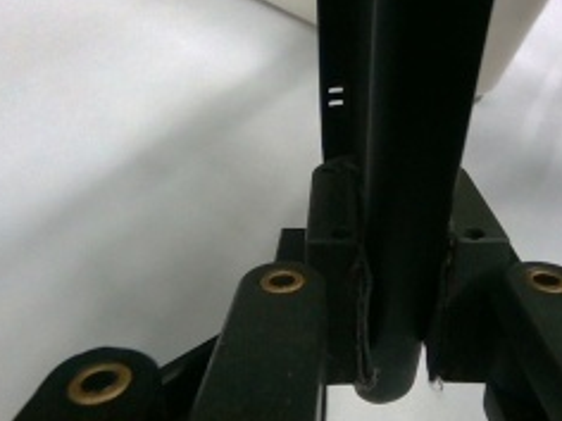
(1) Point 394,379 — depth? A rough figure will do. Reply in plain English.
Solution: About 8 cm from the camera.
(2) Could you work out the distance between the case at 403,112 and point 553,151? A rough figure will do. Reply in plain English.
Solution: Roughly 27 cm.
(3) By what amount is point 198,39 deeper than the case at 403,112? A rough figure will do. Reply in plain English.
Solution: Around 25 cm deeper.
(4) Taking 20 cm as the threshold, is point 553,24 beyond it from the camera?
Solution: yes
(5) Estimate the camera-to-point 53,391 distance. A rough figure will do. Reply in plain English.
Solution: Point 53,391 sits about 6 cm away.
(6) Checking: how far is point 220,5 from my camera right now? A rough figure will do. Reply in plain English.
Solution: I'd say 33 cm.
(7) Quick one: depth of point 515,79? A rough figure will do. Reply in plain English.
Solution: About 33 cm from the camera.
